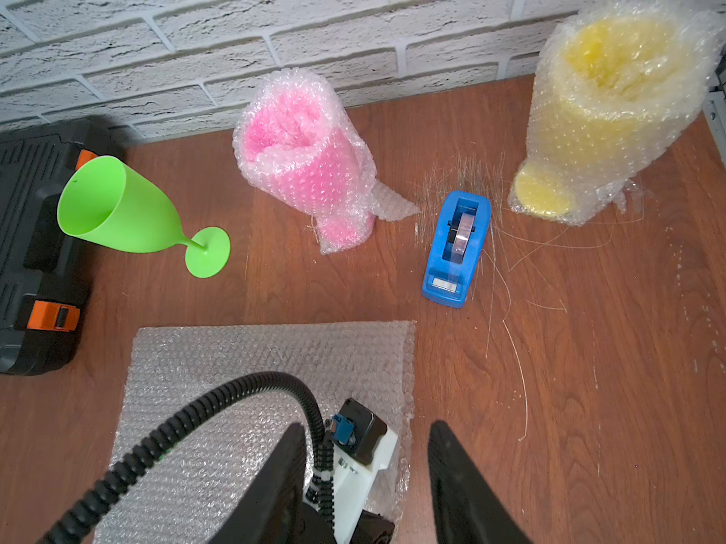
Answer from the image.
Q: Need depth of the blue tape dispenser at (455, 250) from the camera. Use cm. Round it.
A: 33 cm
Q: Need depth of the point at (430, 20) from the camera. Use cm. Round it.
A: 38 cm
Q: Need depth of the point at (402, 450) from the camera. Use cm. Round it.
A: 33 cm
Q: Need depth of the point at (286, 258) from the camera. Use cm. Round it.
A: 43 cm
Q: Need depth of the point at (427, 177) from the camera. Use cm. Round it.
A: 41 cm
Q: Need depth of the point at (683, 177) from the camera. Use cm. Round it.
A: 34 cm
